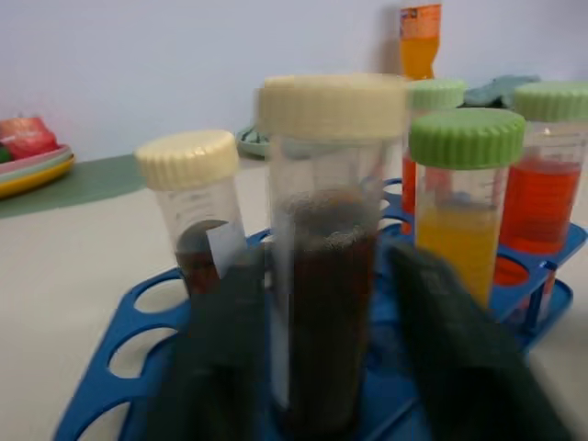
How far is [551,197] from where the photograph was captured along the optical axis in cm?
15.9

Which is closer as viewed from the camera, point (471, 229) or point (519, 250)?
point (471, 229)

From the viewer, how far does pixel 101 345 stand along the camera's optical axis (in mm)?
148

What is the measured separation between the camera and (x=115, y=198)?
0.432 meters

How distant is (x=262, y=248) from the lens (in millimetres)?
108

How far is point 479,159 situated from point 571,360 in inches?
5.02

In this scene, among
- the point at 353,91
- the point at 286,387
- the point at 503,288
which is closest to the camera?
the point at 353,91

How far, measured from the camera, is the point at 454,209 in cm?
11.9

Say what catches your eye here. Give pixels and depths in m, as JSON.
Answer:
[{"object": "cream cap", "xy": [333, 108], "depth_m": 0.075}, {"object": "green cap", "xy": [467, 140], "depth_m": 0.105}]

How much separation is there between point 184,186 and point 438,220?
0.086 metres

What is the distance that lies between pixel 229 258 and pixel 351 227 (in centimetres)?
7.6

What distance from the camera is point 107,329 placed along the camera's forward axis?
15.7 centimetres

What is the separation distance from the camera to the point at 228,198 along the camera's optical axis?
0.132 m

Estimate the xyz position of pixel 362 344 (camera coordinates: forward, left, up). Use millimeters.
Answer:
(109, -20, -37)

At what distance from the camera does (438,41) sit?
0.576 metres

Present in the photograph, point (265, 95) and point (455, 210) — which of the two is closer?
point (265, 95)

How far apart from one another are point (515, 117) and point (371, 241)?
6.4 cm

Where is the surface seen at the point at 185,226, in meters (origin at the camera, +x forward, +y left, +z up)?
(0.129, 0.038, -0.002)
